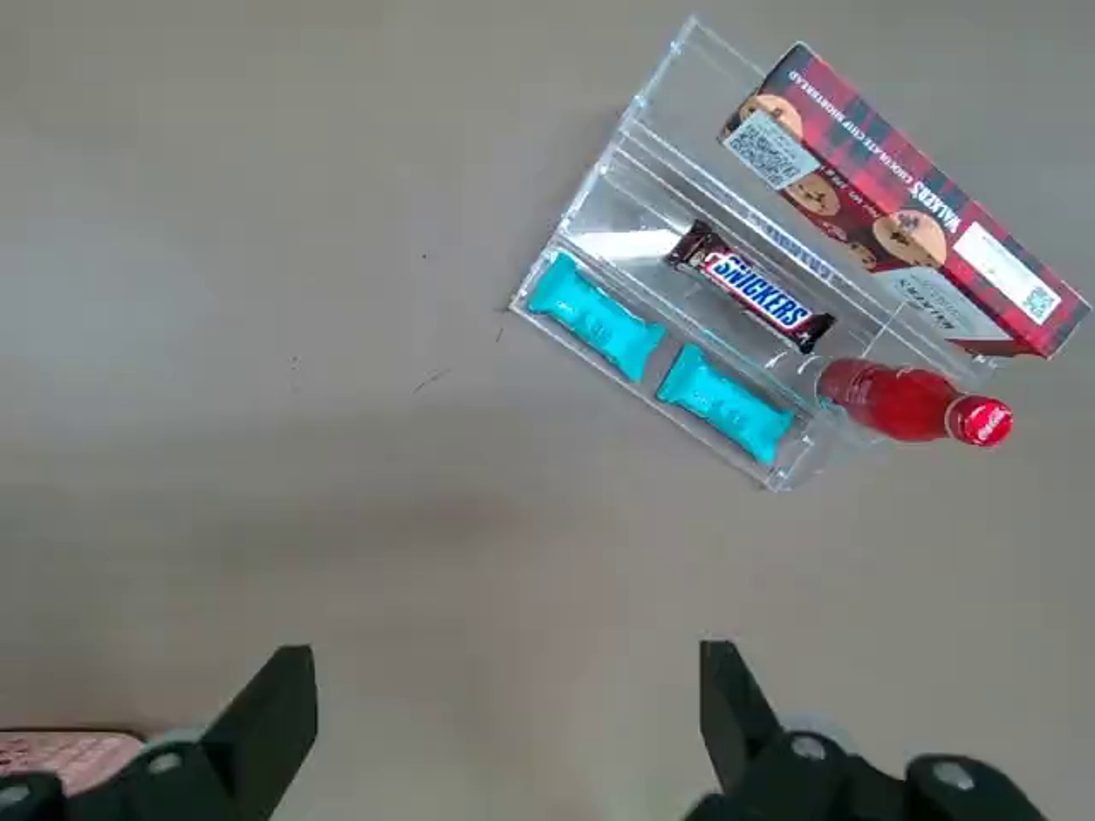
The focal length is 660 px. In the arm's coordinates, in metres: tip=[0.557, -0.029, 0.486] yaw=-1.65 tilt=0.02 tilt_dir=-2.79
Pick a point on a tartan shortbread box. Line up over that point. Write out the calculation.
Tartan shortbread box: at (818, 144)
Spot straight below the gripper: (539, 405)
Offset right in the picture ≈ 0.163 m
Offset up in the picture ≈ 0.175 m
Picture right, in the arm's axes = (cos(yaw), sin(yaw)) = (cos(-1.65), sin(-1.65)) = (-0.079, -0.997)
Picture up, in the arm's axes = (-sin(yaw), cos(yaw)) = (0.997, -0.079)
Move = offset right * picture right + offset up * picture up = 0.163 * (-0.079, -0.997) + 0.175 * (0.997, -0.079) = (0.162, -0.176) m
Goal = tip + move = (0.557, -0.029) + (0.162, -0.176) = (0.719, -0.205) m
Distance to move = sqrt(0.162^2 + (-0.176)^2) = 0.239 m
Lined up before the move (within 0.02 m)? 0.239 >= 0.02, so no
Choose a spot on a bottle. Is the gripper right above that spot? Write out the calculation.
Bottle: at (911, 402)
Spot straight below the gripper: (539, 405)
Offset right in the picture ≈ 0.243 m
Offset up in the picture ≈ 0.023 m
Picture right, in the arm's axes = (cos(yaw), sin(yaw)) = (cos(-1.65), sin(-1.65)) = (-0.079, -0.997)
Picture up, in the arm's axes = (-sin(yaw), cos(yaw)) = (0.997, -0.079)
Move = offset right * picture right + offset up * picture up = 0.243 * (-0.079, -0.997) + 0.023 * (0.997, -0.079) = (0.004, -0.244) m
Goal = tip + move = (0.557, -0.029) + (0.004, -0.244) = (0.561, -0.273) m
Distance to move = sqrt(0.004^2 + (-0.244)^2) = 0.244 m
Lined up (within 0.02 m)? 0.244 >= 0.02, so no
